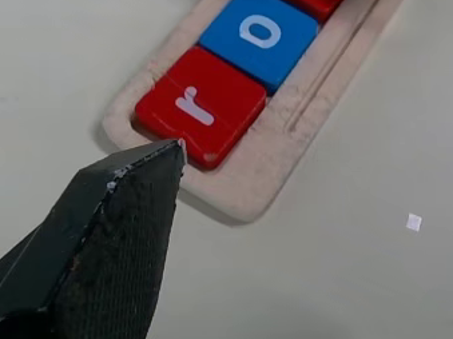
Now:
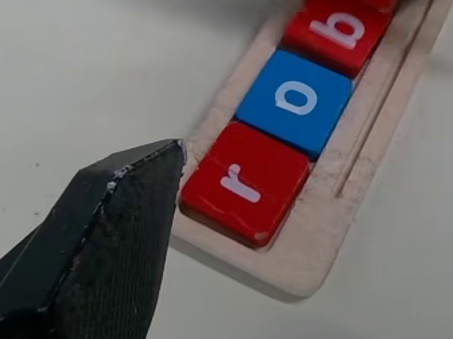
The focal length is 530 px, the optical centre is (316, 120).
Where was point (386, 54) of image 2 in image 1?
[353, 4]
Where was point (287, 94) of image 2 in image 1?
[252, 26]
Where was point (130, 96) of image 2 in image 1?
[93, 12]
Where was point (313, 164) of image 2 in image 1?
[270, 97]
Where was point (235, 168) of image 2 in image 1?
[192, 91]
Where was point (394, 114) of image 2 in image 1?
[355, 60]
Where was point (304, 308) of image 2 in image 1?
[245, 232]
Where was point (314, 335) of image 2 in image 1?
[252, 257]
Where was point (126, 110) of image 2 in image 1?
[88, 25]
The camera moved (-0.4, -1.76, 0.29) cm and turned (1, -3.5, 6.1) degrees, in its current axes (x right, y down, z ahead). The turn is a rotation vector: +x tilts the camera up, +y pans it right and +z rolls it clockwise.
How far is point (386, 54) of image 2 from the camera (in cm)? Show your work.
Same point in image 1: (353, 4)
Lens distortion: small
Corrected for the turn = (353, 4) rotated by (-1, 3.5, -6.1) degrees = (373, 8)
Disparity in y = 8 − 54 = -46 px
Pixels from centre = 8 − 120 = -112 px
Depth = (focal length × move down − pixels from centre × move ahead) ÷ disparity = (530 × (-1.76) − (-112) × 0.29) ÷ (-46) = (-932.8 − (-32.48)) ÷ (-46) = -900.32 ÷ (-46) = 19.6 cm
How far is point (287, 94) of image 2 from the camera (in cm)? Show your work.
Same point in image 1: (252, 26)
Lens distortion: small
Corrected for the turn = (252, 26) rotated by (-1, 3.5, -6.1) degrees = (276, 42)
Disparity in y = 42 − 94 = -52 px
Pixels from centre = 42 − 120 = -78 px
Depth = (focal length × move down − pixels from centre × move ahead) ÷ disparity = (530 × (-1.76) − (-78) × 0.29) ÷ (-52) = (-932.8 − (-22.62)) ÷ (-52) = -910.18 ÷ (-52) = 17.5 cm
